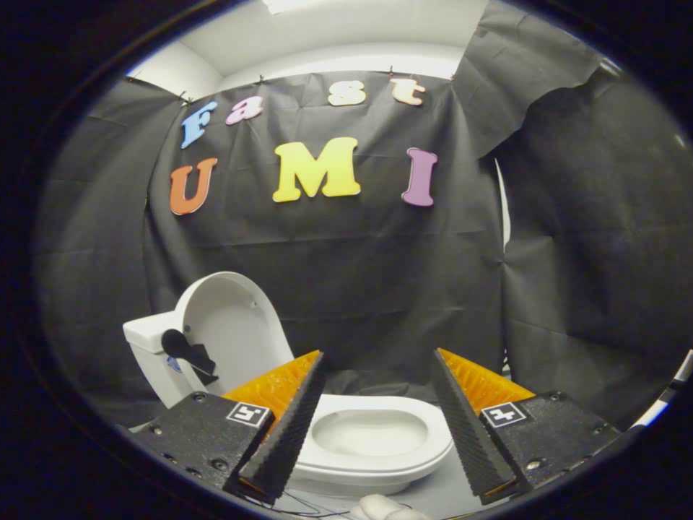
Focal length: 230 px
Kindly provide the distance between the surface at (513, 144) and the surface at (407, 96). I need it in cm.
About 65.7 cm apart.

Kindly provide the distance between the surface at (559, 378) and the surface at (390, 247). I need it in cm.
About 97.6 cm apart.

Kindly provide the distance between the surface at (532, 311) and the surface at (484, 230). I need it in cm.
About 48.0 cm apart.

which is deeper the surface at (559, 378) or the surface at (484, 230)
The surface at (484, 230) is farther.

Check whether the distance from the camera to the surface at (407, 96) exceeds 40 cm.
yes

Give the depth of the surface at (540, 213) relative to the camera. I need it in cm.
Maybe 59.4 cm.

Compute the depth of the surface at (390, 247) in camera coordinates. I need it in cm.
Approximately 107.1 cm.

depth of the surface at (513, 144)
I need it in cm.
Maybe 61.9 cm.

